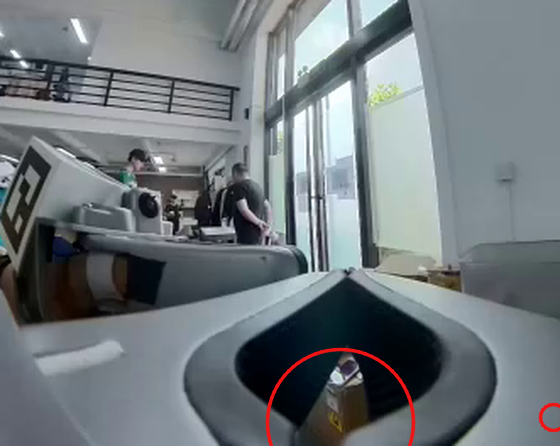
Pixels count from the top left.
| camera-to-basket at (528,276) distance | 0.43 m |
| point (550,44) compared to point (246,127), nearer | point (550,44) |
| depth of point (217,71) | 5.14 m |
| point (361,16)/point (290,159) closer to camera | point (361,16) |
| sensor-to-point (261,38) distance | 4.33 m |
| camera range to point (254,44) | 4.42 m |
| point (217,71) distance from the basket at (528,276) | 6.18 m |
